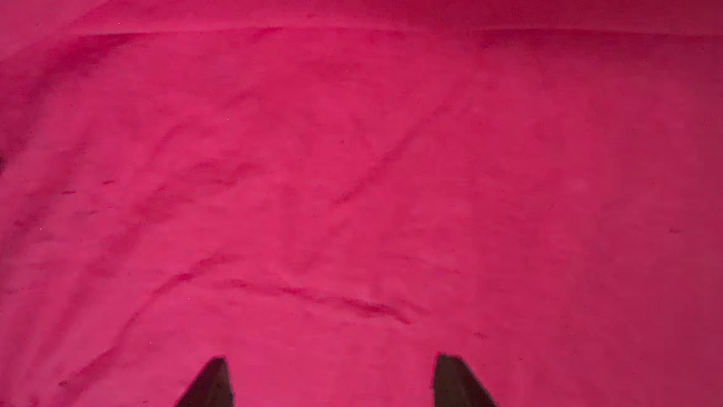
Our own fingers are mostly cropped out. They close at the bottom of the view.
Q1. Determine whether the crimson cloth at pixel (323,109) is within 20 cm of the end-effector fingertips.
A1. yes

